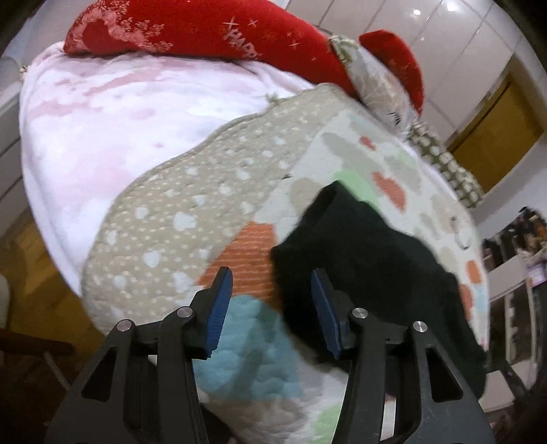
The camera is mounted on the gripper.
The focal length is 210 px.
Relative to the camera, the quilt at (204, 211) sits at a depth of 17.4 cm.
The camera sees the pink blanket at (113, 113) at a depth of 21.3 cm.
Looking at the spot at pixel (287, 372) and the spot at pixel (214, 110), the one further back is the spot at pixel (214, 110).
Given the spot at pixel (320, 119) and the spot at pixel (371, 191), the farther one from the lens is the spot at pixel (320, 119).
